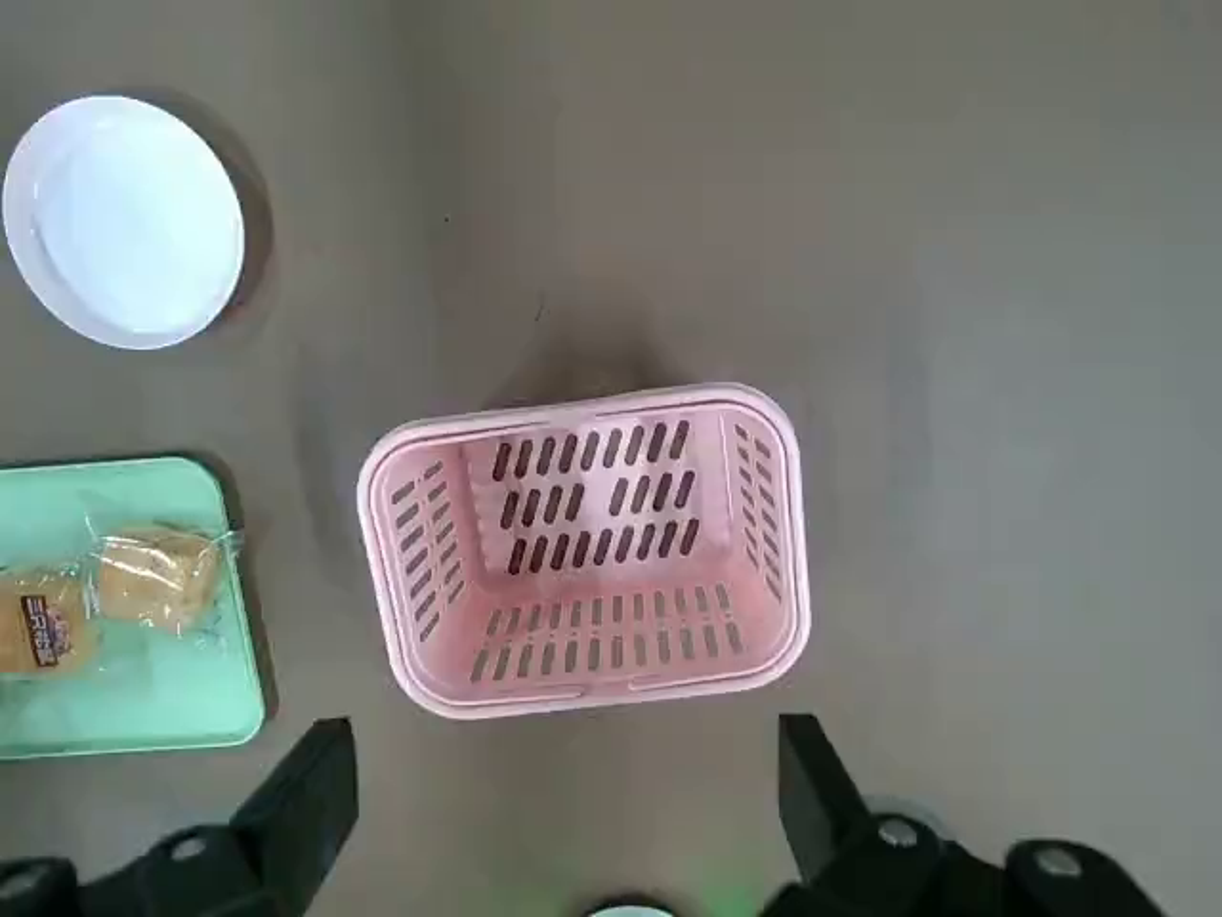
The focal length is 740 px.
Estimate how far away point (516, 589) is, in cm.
62.9
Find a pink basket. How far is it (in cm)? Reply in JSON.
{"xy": [592, 553], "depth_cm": 62.5}
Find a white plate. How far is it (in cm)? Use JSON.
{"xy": [125, 234], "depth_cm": 57.6}
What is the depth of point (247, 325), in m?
0.591
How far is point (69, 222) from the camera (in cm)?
57.5
